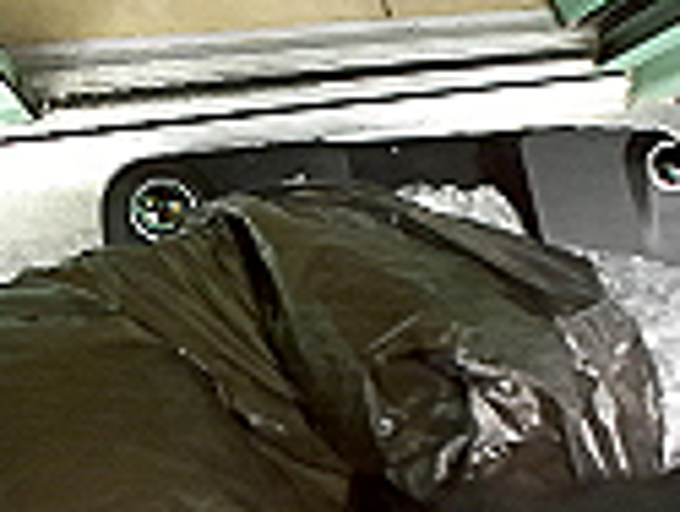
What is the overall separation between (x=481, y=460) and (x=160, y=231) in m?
0.37

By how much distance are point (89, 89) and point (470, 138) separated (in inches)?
19.93

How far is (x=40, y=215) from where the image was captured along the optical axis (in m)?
0.67

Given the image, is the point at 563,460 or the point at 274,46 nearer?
the point at 563,460

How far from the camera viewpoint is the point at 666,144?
22.68 inches

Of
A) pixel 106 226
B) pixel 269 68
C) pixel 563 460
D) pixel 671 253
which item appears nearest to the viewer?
pixel 563 460

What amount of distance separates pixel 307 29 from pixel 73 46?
0.33m

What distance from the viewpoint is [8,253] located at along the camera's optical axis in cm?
65.5

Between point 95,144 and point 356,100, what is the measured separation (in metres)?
0.38

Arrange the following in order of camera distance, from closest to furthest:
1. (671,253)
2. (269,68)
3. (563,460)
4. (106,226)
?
(563,460), (106,226), (671,253), (269,68)

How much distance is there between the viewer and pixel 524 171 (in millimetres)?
540

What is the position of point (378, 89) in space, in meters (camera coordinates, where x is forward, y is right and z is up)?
(0.768, 0.058, 0.257)

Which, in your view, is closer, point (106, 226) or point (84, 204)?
point (106, 226)

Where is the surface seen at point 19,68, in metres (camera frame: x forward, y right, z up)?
(0.606, -0.408, 0.239)

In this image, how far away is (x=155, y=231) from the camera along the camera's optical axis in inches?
16.74

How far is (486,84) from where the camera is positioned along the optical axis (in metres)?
0.82

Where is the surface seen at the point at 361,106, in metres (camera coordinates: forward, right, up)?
(0.769, 0.033, 0.233)

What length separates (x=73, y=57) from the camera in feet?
2.16

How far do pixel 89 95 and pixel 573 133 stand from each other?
0.61 metres

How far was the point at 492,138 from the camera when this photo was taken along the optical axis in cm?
57.5

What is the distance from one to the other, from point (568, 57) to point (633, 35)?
0.315 ft

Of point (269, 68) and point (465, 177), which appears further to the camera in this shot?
point (269, 68)

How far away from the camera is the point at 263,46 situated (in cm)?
72.4
